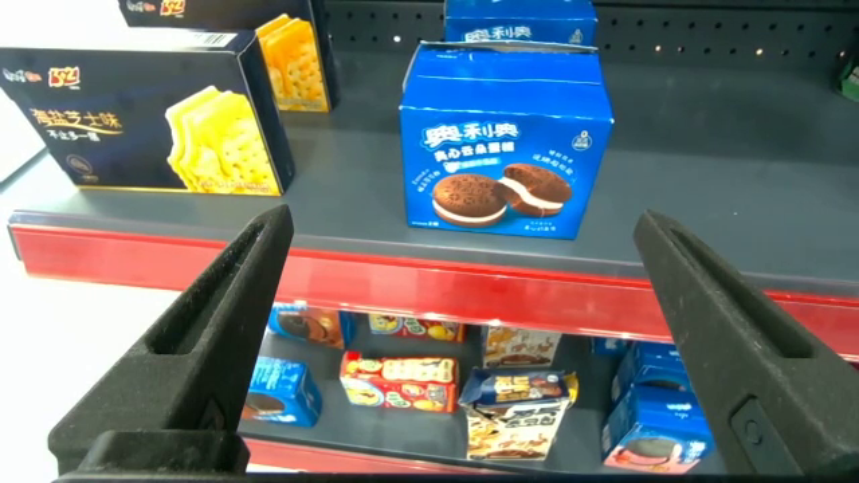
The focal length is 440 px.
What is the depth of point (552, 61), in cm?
23.8
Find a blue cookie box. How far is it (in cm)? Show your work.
Position in the image: (546, 20)
Edges: (444, 22), (596, 22)
Apparent span = 596 - 444 = 152 px
Actual span ≈ 9.3 cm
Depth = focal length × actual span / apparent span = 440 × 9.3 / 152 = 26.9 cm
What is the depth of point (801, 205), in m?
0.283
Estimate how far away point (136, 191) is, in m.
0.293
